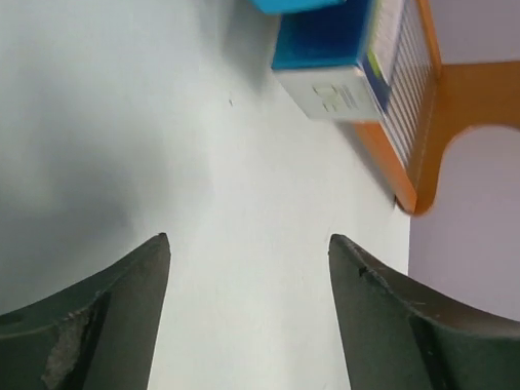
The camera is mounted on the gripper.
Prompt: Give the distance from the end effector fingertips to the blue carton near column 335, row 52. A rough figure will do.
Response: 80 millimetres.

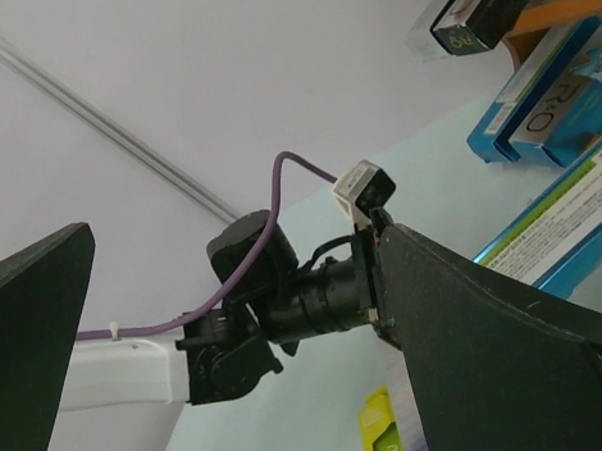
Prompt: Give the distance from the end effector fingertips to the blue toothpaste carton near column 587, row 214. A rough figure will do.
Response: 266 millimetres.

